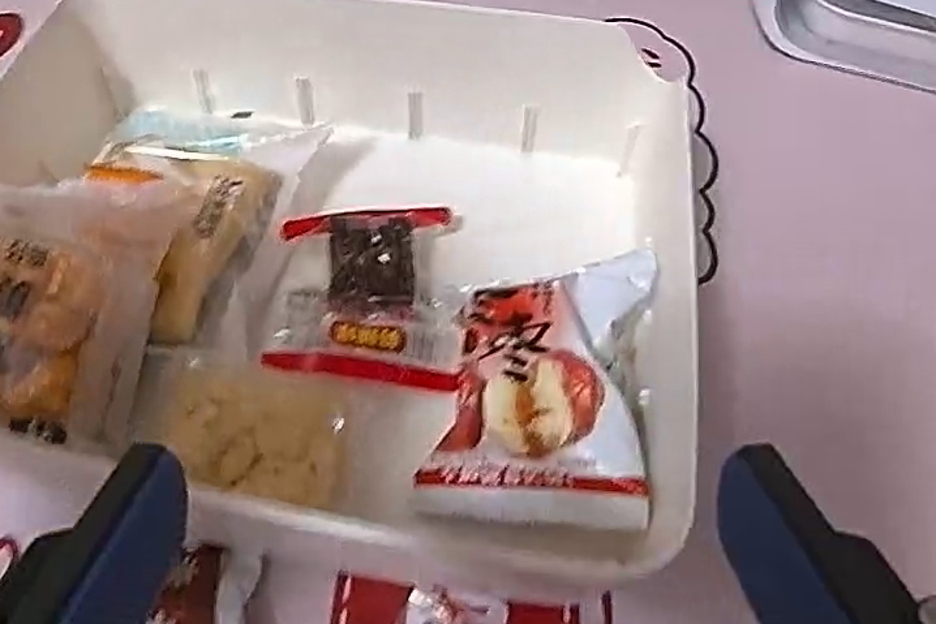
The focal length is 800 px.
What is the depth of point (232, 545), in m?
0.277
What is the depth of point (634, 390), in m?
0.290
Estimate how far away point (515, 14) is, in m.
0.352
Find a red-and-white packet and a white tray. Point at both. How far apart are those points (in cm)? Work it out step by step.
Red-and-white packet: at (539, 442), depth ≈ 26.8 cm
White tray: at (539, 124), depth ≈ 40.0 cm
Offset in the image plane ≈ 12.9 cm
Depth offset = 40.0 − 26.8 = 13.2 cm
Straight-line distance = √(offset in the image plane² + depth offset²) = √(12.9² + 13.2²) = 18.5 cm
